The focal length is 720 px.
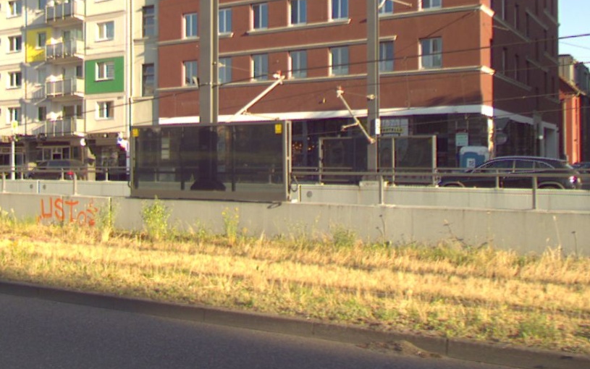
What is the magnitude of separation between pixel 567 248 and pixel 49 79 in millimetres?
48862

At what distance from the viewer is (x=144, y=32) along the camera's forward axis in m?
49.0

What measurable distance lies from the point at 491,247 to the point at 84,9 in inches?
1840

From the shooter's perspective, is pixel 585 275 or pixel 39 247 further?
pixel 39 247

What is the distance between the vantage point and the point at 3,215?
45.3 ft

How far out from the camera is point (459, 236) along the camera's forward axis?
32.5ft

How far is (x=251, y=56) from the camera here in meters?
44.6

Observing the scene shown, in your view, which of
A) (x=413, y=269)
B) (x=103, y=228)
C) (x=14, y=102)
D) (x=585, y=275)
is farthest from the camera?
(x=14, y=102)

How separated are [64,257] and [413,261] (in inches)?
180

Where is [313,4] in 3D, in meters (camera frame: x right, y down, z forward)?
(1.00, -10.29, 42.65)

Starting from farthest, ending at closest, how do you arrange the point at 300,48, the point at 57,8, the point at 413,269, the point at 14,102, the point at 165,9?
1. the point at 14,102
2. the point at 57,8
3. the point at 165,9
4. the point at 300,48
5. the point at 413,269

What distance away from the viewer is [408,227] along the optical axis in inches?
407

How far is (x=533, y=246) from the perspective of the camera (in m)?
9.67

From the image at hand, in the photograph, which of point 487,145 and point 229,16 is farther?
point 229,16

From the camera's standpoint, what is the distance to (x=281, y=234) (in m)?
11.2

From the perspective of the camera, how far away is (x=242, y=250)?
409 inches

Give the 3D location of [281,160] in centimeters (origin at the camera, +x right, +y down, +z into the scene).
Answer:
(-23, -35, 1117)

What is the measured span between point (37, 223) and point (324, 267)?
5770 millimetres

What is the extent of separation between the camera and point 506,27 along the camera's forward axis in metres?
44.8

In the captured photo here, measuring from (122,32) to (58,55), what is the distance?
570cm

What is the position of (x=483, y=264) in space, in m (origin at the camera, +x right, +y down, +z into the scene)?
(2.17, 0.90, 9.05)

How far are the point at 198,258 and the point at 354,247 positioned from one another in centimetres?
209

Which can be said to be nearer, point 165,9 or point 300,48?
point 300,48
